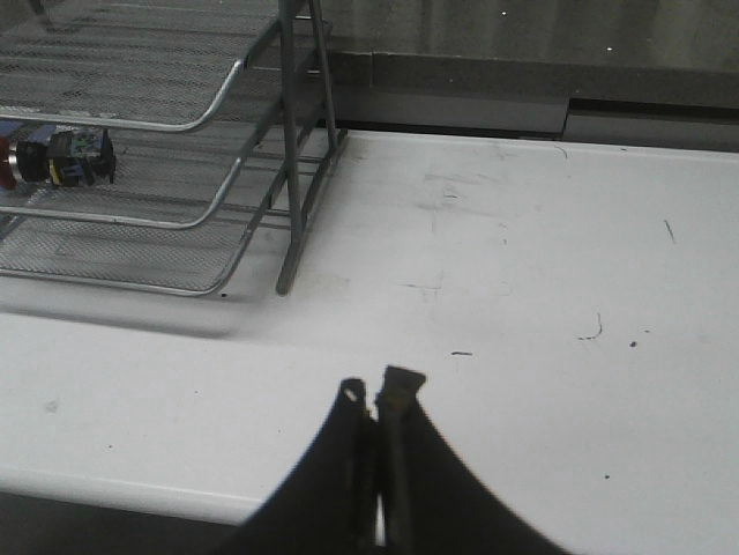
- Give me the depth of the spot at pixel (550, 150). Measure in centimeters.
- Close to 65.4 cm.
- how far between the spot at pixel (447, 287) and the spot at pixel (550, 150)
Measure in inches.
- Around 10.6 in.
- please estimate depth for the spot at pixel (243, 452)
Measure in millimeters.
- 362 mm or so.
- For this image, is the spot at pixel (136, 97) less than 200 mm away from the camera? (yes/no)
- No
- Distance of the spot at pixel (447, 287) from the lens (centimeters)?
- 48.0 cm.
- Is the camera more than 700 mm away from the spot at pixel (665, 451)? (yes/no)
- No
